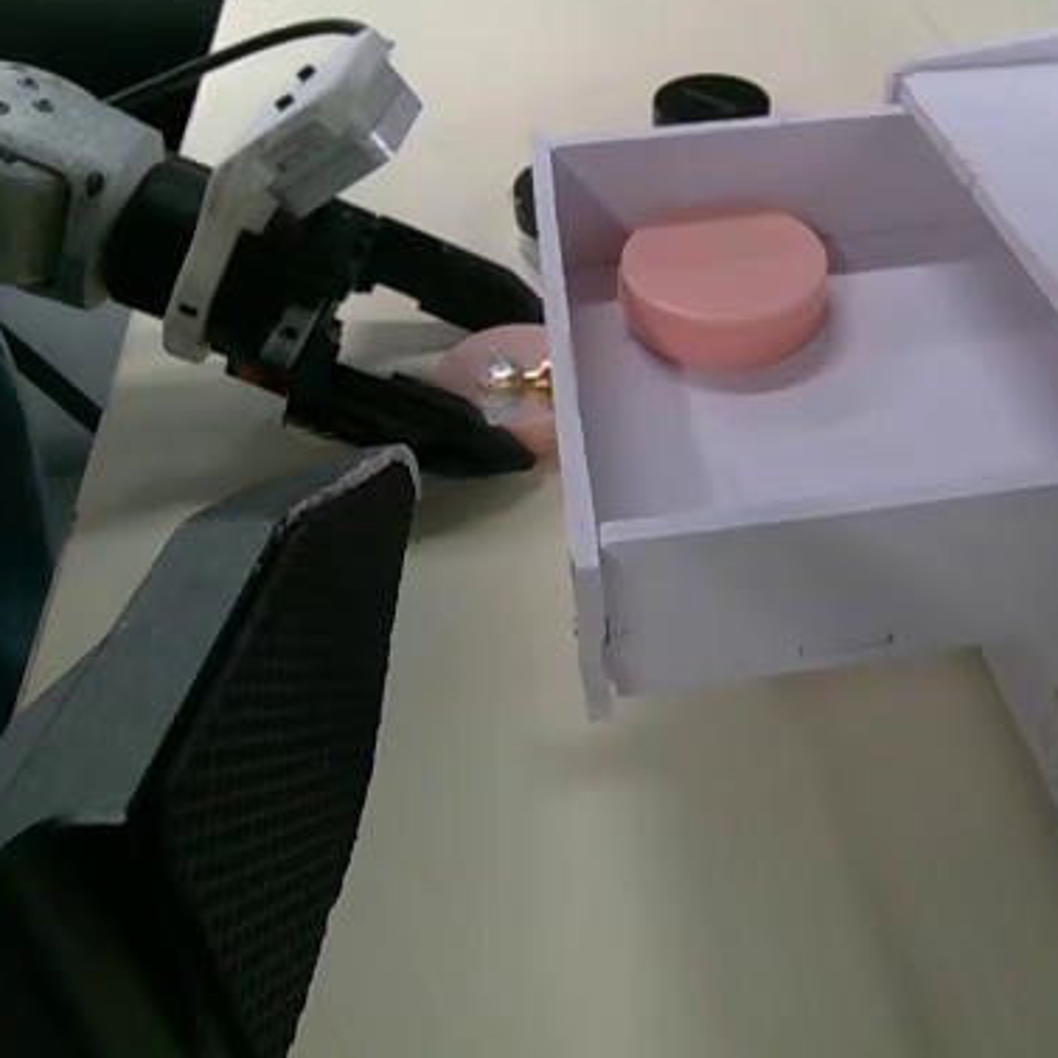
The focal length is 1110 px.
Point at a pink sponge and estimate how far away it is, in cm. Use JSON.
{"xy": [728, 287], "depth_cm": 27.1}
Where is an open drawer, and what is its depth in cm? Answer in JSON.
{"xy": [846, 450], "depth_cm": 24.8}
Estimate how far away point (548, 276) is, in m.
0.233
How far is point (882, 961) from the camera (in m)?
0.237
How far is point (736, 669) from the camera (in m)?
0.199
